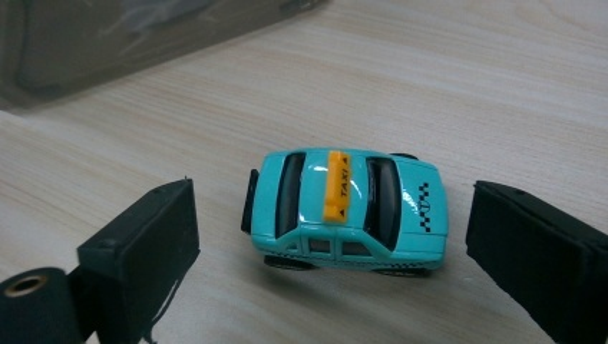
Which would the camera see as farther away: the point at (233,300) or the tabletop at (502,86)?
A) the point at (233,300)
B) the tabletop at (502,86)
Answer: B) the tabletop at (502,86)
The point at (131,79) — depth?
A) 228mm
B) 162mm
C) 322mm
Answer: B) 162mm
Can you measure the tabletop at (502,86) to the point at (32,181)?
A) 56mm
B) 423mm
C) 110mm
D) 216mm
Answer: D) 216mm
